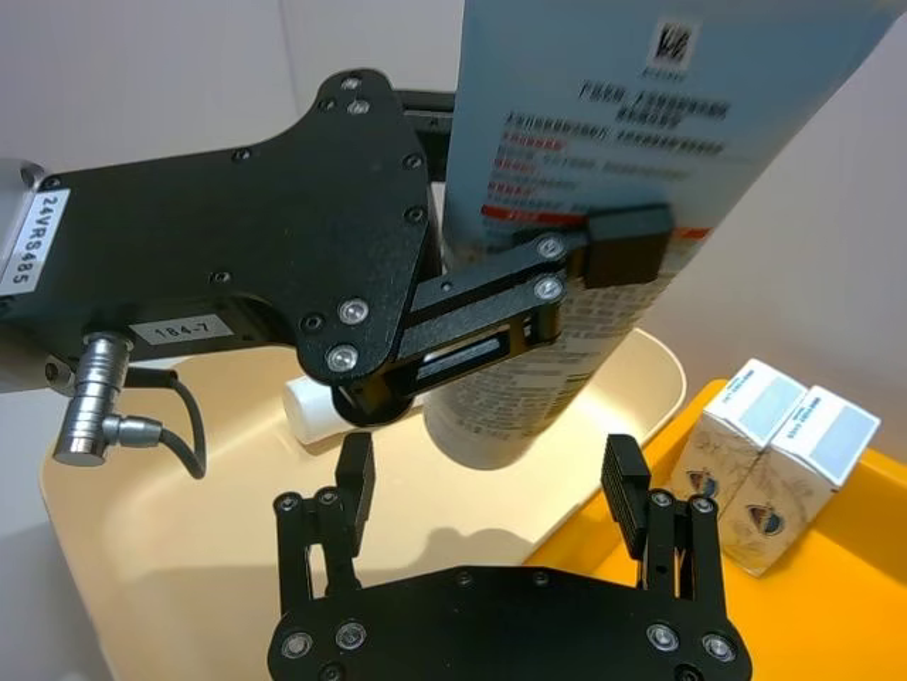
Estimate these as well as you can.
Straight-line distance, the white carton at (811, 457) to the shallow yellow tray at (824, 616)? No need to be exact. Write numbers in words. Eleven centimetres.
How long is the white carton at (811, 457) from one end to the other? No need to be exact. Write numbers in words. Eleven centimetres.
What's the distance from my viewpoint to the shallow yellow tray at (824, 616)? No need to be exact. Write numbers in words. Thirty-two centimetres.
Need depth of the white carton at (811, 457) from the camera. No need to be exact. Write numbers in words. Twenty-seven centimetres.
